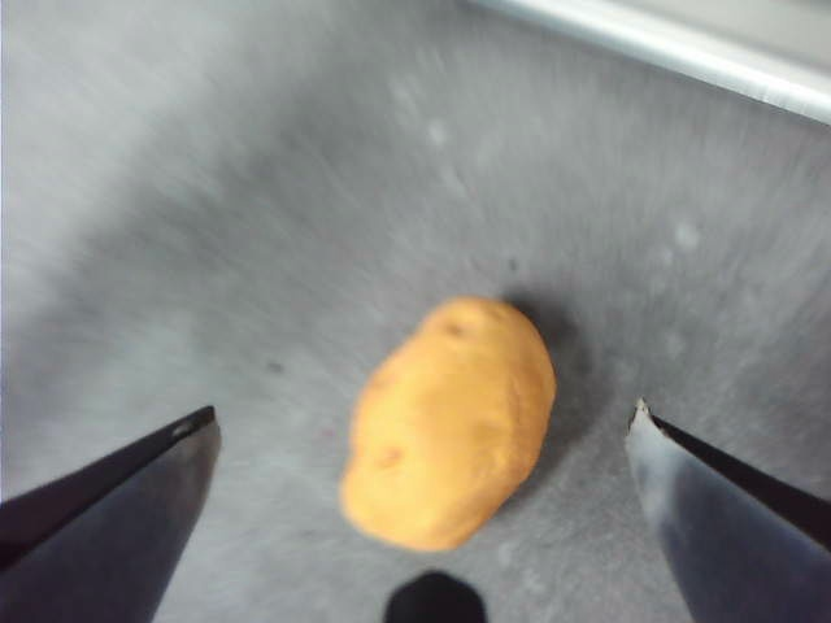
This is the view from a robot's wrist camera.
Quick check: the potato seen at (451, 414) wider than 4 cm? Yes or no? Yes
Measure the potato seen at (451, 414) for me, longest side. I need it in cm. Roughly 9.1 cm
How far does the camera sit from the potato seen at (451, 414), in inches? Roughly 7.4 in
